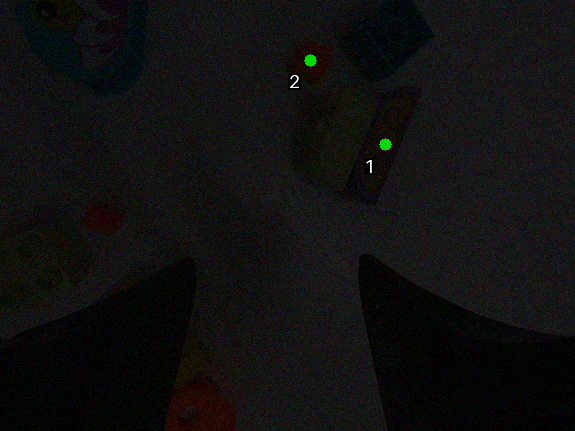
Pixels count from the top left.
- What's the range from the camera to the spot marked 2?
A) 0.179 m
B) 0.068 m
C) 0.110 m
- A
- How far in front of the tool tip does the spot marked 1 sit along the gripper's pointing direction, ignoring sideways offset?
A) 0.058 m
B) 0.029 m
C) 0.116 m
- A
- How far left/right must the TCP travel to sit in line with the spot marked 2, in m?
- Right by 0.016 m
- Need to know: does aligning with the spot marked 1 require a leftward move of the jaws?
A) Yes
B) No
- B
